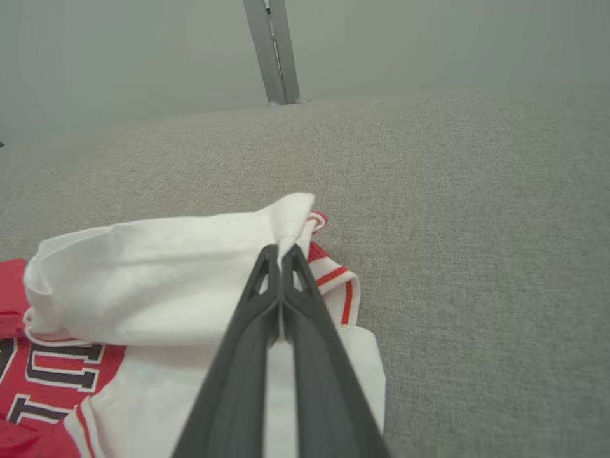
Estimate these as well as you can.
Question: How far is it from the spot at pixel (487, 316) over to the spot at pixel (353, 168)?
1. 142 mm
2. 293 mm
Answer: 1. 142 mm

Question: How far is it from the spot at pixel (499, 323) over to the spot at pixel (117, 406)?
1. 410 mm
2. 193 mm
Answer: 2. 193 mm

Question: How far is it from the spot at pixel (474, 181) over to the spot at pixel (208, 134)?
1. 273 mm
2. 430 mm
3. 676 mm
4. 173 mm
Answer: 1. 273 mm

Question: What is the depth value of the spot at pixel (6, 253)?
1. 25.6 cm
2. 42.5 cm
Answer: 1. 25.6 cm

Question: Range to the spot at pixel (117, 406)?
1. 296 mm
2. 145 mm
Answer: 2. 145 mm

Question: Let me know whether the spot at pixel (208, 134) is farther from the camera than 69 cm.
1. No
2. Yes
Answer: 1. No

